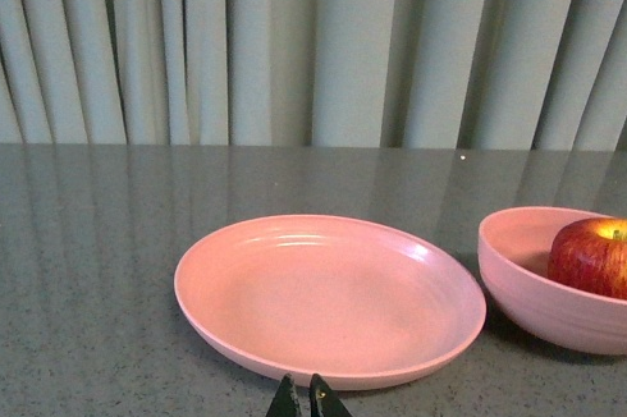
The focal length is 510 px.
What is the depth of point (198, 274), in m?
0.35
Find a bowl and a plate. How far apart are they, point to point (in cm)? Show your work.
Bowl: at (576, 319), depth: about 27.5 cm
Plate: at (355, 302), depth: about 35.2 cm
Difference in the image plane: about 10.5 cm
Depth difference = 35.2 - 27.5 = 7.7 cm
Total distance = sqrt(difference in the image plane^2 + depth difference^2) = sqrt(10.5^2 + 7.7^2) = 13.0 cm
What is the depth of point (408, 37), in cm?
67.5
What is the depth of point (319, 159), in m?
0.68
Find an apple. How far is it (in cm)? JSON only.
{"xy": [602, 255], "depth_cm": 29.8}
